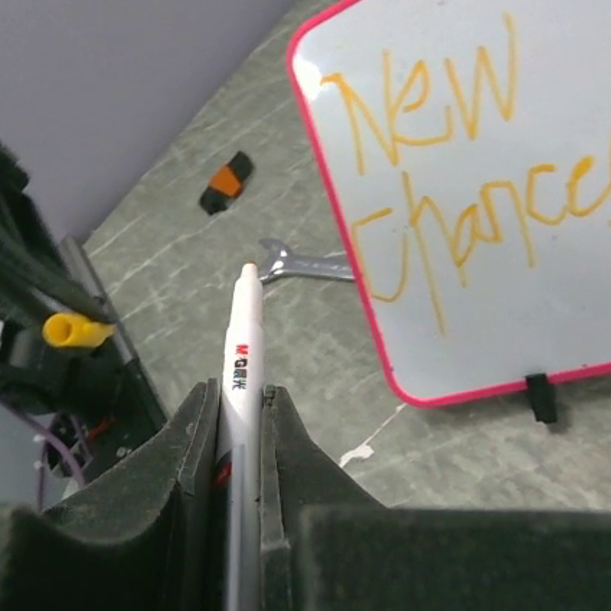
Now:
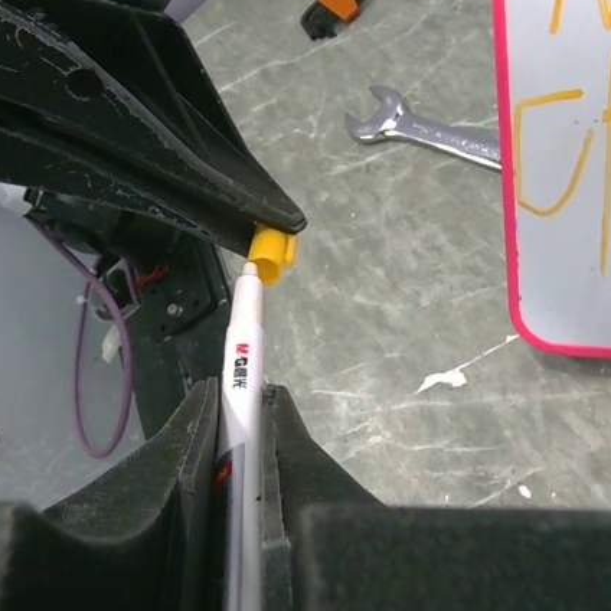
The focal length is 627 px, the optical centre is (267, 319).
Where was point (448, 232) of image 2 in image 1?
[338, 337]
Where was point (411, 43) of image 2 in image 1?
[285, 204]
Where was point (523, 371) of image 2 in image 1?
[414, 431]
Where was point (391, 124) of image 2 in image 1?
[279, 265]
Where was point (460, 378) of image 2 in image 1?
[368, 450]
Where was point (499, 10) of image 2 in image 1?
[322, 166]
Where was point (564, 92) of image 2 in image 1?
[379, 212]
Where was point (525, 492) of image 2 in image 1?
hidden
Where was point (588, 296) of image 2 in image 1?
[439, 355]
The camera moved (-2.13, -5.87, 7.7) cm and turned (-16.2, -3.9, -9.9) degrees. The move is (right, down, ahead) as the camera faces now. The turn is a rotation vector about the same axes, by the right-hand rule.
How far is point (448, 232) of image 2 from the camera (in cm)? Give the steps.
Match in image 1: (338, 337)
Lens distortion: small
Corrected for the turn = (338, 337) rotated by (16.2, 3.9, 9.9) degrees = (396, 173)
Disparity in y = 173 - 232 = -59 px
Pixels from centre = 173 - 319 = -146 px
Depth = (focal length * move down - pixels from centre * move ahead) / disparity = (627 * (-5.87) - (-146) * 7.7) / (-59) = (-3680.49 - (-1124.2)) / (-59) = -2556.29 / (-59) = 43.3 cm
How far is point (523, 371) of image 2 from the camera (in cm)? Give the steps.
Match in image 1: (414, 431)
Lens distortion: small
Corrected for the turn = (414, 431) rotated by (16.2, 3.9, 9.9) degrees = (451, 281)
Disparity in y = 281 - 371 = -90 px
Pixels from centre = 281 - 319 = -38 px
Depth = (focal length * move down - pixels from centre * move ahead) / disparity = (627 * (-5.87) - (-38) * 7.7) / (-90) = (-3680.49 - (-292.6)) / (-90) = -3387.89 / (-90) = 37.6 cm
